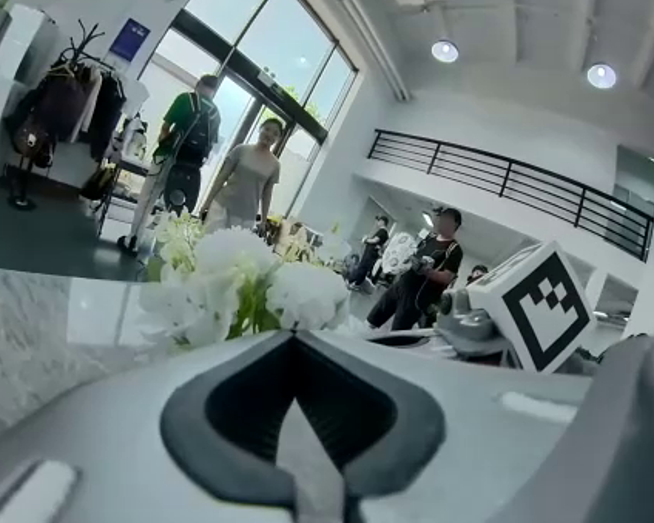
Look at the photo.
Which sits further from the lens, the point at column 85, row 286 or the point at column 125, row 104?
the point at column 125, row 104

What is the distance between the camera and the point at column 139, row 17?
about 113 cm

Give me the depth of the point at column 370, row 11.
about 283 cm

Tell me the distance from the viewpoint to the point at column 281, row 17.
about 240 cm

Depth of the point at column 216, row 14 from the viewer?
about 178 cm

